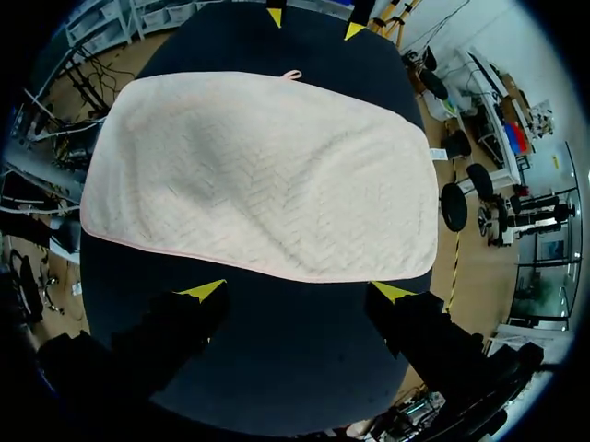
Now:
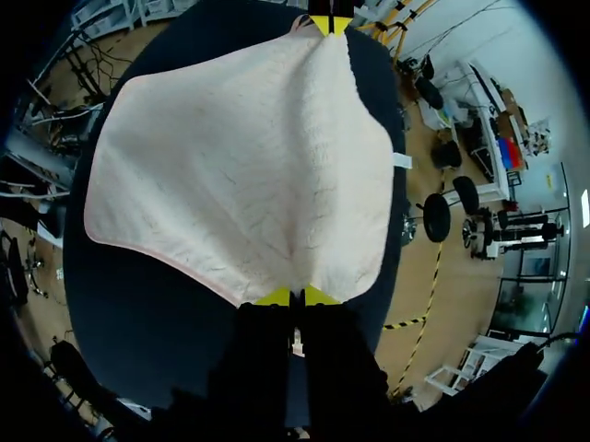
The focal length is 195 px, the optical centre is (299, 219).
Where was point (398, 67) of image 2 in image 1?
[402, 62]
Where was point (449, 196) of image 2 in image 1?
[463, 185]
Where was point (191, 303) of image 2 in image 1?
[234, 309]
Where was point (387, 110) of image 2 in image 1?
[406, 103]
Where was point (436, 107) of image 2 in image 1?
[441, 97]
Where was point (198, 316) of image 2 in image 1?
[243, 322]
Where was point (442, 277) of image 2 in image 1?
[462, 267]
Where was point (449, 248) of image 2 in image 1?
[466, 237]
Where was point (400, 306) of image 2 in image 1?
hidden
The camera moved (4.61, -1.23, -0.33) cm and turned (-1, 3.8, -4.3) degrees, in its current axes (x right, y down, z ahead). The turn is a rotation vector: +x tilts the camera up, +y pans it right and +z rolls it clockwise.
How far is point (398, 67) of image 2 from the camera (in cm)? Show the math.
Same point in image 1: (402, 62)
Lens distortion: too large to triangulate
Depth: about 136.0 cm
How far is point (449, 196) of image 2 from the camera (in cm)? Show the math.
Same point in image 1: (463, 185)
Lens distortion: too large to triangulate
Depth: about 125.6 cm
